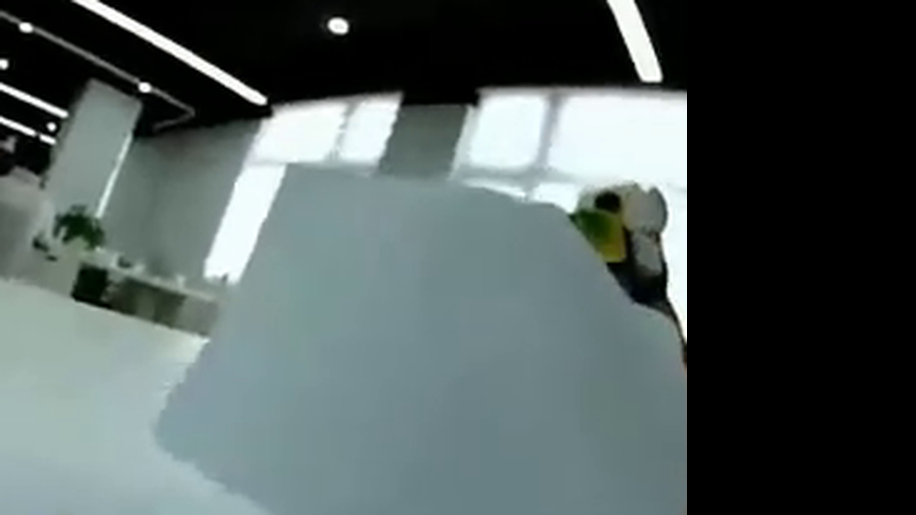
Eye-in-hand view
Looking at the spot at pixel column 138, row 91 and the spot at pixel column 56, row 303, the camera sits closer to the spot at pixel column 56, row 303.
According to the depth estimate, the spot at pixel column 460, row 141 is 3.4 m from the camera.
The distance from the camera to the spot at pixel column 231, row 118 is 5.5 m.
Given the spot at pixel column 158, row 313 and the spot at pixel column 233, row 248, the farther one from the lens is the spot at pixel column 233, row 248.
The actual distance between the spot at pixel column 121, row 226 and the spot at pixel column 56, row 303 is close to 6.0 m.
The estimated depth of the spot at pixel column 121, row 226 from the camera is 6.3 m.
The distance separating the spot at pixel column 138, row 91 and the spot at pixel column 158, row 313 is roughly 3.1 m.
